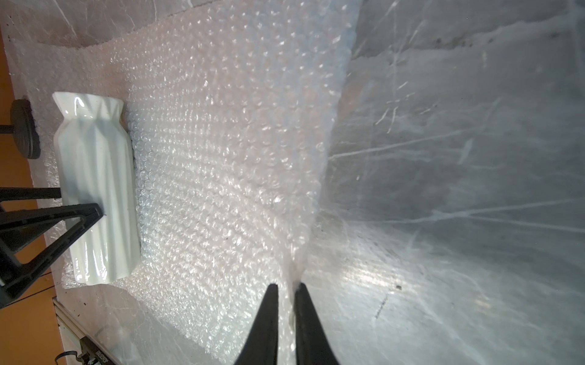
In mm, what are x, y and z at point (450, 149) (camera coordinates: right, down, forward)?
(77, -13, 96)

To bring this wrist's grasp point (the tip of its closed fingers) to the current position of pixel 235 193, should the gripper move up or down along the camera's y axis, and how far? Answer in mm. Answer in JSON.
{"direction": "up", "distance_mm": 41}

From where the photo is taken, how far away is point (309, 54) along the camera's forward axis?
12.1 cm

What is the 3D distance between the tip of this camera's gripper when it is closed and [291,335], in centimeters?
8.7

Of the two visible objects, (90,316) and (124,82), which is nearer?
(124,82)

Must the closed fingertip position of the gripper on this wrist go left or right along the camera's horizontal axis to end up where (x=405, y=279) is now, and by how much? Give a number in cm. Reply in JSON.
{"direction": "right", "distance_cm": 6.6}

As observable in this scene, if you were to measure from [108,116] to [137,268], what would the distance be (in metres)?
0.180

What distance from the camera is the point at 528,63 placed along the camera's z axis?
3.18 inches

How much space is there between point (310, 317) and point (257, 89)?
11.8cm

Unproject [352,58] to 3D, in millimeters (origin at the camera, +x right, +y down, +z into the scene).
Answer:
(36, -61, 111)

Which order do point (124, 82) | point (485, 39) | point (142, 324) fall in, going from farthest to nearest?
point (142, 324) > point (124, 82) > point (485, 39)

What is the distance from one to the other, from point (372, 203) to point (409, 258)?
0.033 metres

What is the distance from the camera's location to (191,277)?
205mm

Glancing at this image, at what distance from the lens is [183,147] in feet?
0.590

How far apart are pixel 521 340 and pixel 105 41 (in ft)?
1.314

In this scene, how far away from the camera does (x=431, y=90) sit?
0.317ft

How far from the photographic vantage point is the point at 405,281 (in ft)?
0.374

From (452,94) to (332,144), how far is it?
0.059 m

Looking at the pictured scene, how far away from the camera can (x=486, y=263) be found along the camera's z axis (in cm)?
9.6

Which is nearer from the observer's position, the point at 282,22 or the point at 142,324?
the point at 282,22

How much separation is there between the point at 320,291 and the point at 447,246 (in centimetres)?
8.1

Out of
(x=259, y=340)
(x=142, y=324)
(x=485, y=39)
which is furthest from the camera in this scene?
(x=142, y=324)

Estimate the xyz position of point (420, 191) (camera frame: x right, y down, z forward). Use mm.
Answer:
(68, 6, 105)

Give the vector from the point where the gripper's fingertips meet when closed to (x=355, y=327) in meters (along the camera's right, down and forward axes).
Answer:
(0.044, 0.039, 0.037)

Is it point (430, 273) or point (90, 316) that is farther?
point (90, 316)

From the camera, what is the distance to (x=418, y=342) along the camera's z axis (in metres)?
0.115

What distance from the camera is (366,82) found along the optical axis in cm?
11.0
